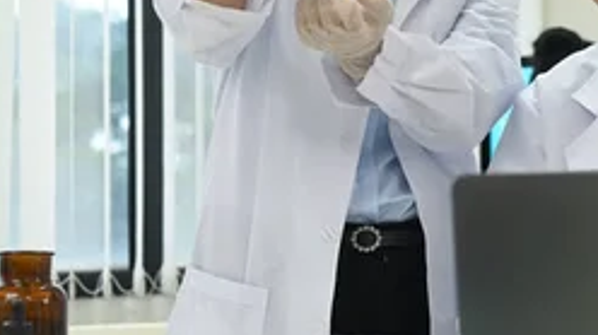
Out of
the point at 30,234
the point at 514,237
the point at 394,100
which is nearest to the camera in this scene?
the point at 514,237

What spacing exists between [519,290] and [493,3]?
1.07 metres

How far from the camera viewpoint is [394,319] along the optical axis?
6.47 feet

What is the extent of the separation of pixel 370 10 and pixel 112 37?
6.84 feet

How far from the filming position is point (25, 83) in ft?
12.1

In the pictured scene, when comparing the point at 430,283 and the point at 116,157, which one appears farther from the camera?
the point at 116,157

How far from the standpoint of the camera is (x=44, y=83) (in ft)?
12.3

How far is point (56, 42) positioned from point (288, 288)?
6.31 feet

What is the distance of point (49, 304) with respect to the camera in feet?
5.39

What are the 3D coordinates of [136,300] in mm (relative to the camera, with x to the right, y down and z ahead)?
(-378, 307, 3975)

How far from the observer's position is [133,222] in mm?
3973

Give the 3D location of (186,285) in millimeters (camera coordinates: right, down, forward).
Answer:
(-134, 141, 2045)

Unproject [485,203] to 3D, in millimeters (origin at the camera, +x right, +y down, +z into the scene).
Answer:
(117, 23, 1064)

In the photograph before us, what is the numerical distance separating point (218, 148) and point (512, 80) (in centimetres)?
37

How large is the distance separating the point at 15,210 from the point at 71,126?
25cm

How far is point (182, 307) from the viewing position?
2031 mm

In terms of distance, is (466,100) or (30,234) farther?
(30,234)

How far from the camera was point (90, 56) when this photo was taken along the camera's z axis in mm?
3858

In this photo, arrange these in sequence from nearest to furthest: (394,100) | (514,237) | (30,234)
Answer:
(514,237) → (394,100) → (30,234)

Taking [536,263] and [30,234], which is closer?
[536,263]

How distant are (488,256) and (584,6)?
4261 mm

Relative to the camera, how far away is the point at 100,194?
12.8 ft

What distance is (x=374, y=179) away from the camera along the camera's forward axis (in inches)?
79.4
